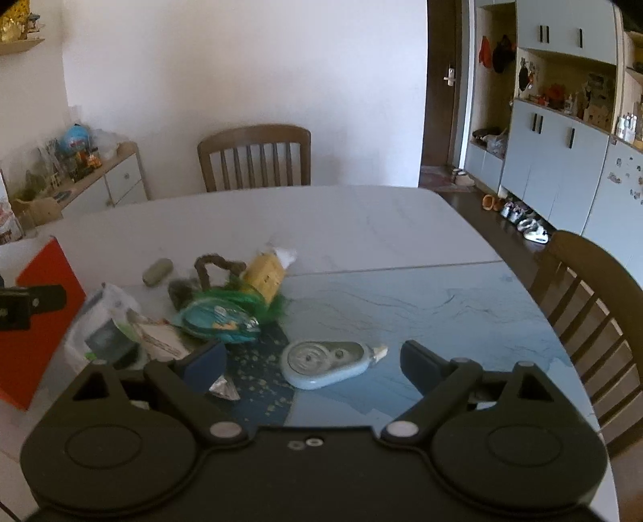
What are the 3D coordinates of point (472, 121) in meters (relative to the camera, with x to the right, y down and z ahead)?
(1.551, -1.490, 2.383)

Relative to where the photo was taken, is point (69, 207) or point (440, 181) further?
point (440, 181)

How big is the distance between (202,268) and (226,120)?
3.440ft

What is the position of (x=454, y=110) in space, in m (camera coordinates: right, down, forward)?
(1.384, -1.602, 2.422)

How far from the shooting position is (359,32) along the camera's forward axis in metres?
0.959

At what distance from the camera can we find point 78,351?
0.711ft

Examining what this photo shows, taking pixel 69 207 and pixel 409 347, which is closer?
pixel 409 347

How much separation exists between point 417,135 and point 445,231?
1061 millimetres

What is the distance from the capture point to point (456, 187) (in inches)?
98.95

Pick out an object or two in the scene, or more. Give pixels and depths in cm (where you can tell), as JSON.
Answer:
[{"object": "yellow carton", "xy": [265, 277], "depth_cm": 31.8}, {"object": "teal packet", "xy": [216, 318], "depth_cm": 25.4}, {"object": "box", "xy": [36, 321]}, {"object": "pale blue correction-tape dispenser", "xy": [326, 361], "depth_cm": 25.7}]

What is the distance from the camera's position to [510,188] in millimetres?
2025

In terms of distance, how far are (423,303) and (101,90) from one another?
147.7cm

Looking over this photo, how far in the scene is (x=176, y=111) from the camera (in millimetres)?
1047

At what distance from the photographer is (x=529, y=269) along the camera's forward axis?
1609 mm

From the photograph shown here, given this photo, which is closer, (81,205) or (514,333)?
(514,333)

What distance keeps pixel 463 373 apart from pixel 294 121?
1297 mm

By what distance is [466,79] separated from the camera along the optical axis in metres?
2.144

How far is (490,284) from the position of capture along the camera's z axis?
35.8 cm
